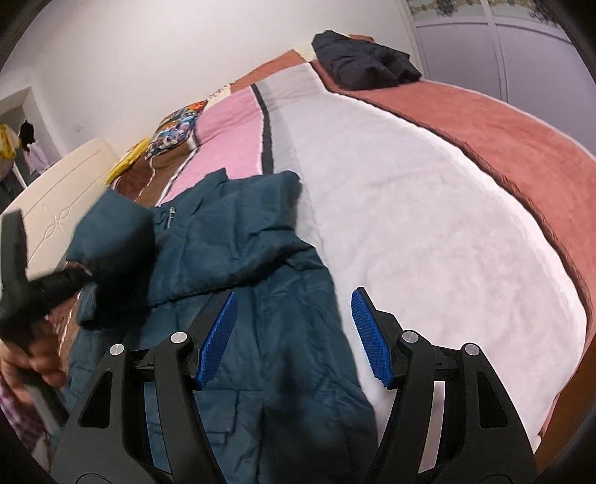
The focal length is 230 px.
Distance of the folded dark garment near (365, 60) relative to the striped blanket near (410, 205) in centimetres? Round it.
Answer:
75 cm
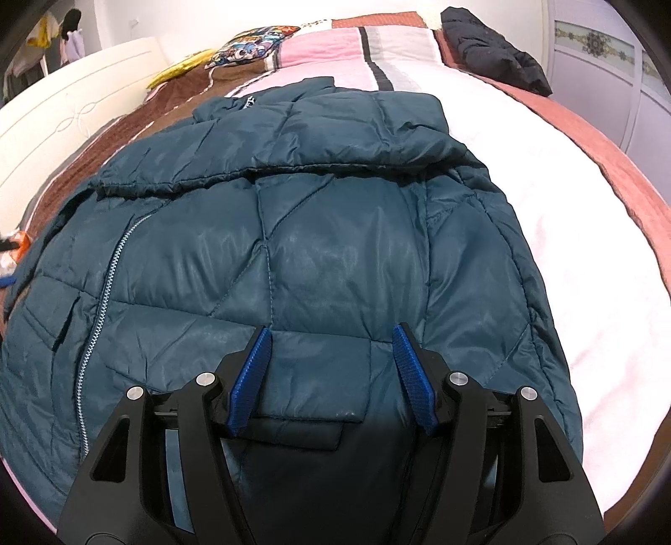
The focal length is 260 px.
Distance of the teal quilted jacket near (319, 235) relative to pixel (264, 368) in centimetres? Round it.
Answer:
7 cm
